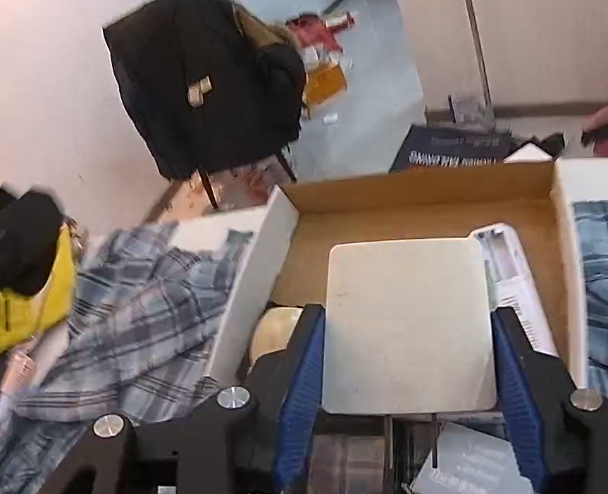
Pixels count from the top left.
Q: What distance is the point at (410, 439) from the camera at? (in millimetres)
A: 244 mm
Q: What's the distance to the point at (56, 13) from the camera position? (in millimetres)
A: 1454 mm
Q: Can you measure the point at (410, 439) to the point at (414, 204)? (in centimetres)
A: 19.3 cm
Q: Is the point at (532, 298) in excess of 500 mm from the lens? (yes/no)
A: no
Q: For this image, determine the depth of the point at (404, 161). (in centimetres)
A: 156.5 cm
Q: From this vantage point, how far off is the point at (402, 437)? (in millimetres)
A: 246 mm
